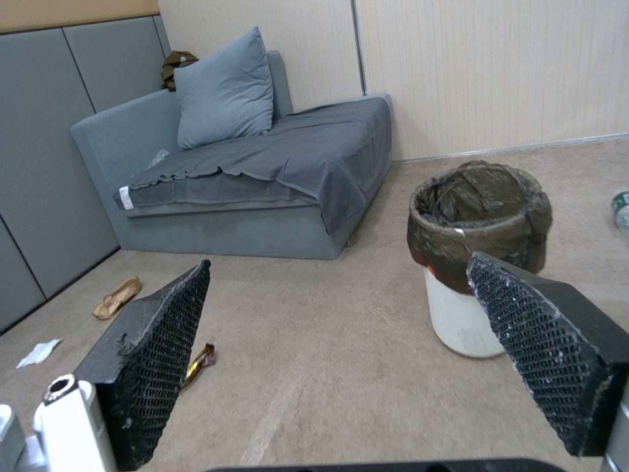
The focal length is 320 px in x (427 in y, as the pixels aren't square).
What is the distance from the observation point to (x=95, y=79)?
63.00 inches

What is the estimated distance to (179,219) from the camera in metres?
1.398

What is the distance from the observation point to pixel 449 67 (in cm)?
138.5

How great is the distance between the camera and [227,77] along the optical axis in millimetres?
1578

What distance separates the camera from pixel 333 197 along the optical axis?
0.994m

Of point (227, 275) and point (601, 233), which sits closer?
point (601, 233)

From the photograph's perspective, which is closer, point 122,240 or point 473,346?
point 473,346

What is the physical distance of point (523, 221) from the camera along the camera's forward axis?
22.18 inches

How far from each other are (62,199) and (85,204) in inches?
3.86

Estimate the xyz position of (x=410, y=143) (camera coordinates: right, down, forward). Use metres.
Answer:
(0.486, -0.360, 1.582)

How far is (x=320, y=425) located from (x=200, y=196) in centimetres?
84.5

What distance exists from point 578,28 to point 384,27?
716 millimetres

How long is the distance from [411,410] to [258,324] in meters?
0.452

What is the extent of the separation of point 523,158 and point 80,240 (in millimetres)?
1992

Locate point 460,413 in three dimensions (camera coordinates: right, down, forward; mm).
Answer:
(277, 241, 594)

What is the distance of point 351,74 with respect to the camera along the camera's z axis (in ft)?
5.149

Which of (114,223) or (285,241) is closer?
(285,241)

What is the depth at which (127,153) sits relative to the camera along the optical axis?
1617mm

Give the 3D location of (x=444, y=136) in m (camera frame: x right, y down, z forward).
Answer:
(0.624, -0.369, 1.504)

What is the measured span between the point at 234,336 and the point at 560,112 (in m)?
1.411

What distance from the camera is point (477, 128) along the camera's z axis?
4.701 feet

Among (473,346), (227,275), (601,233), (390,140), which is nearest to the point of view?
(473,346)

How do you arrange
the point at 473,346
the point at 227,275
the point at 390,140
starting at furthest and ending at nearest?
the point at 390,140
the point at 227,275
the point at 473,346
